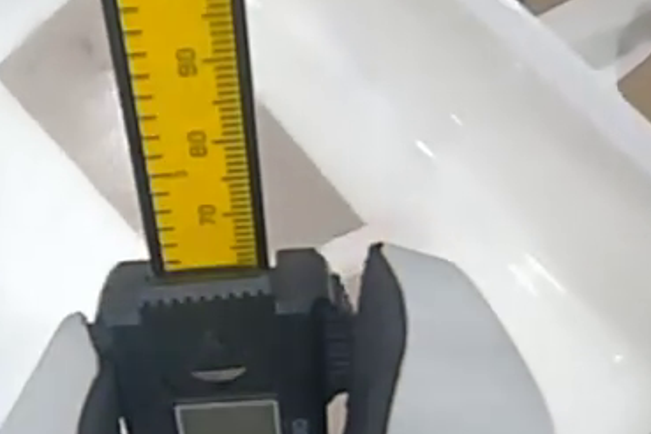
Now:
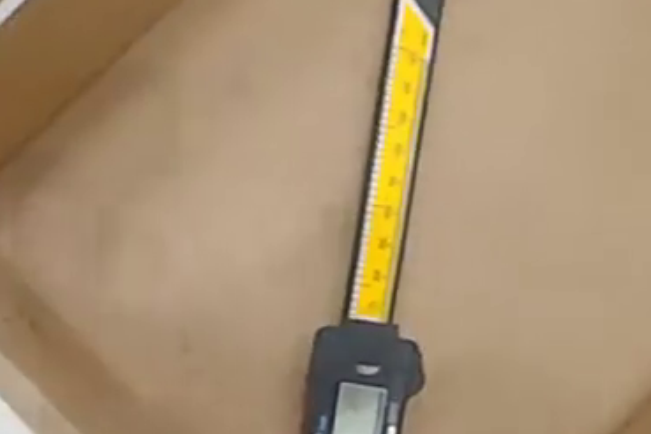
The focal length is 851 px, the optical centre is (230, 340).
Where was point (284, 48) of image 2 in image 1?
out of view
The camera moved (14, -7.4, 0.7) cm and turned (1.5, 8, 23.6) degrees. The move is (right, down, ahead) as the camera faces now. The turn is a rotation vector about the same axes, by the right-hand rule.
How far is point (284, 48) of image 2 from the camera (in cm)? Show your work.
In image 1: out of view, so can't triangulate
Estimated depth ≈ 27.1 cm
